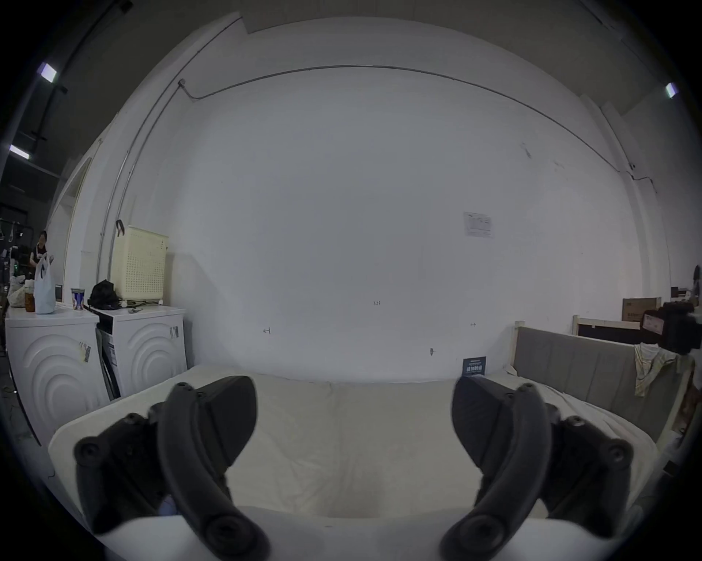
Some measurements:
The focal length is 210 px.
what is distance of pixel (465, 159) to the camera Around 119.7 centimetres
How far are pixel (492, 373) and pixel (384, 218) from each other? Around 120.8 centimetres
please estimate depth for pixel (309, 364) Around 113.8 centimetres
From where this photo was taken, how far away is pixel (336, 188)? Around 120.7 centimetres
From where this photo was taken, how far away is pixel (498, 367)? Around 109.4 centimetres
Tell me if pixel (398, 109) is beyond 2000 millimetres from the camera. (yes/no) No
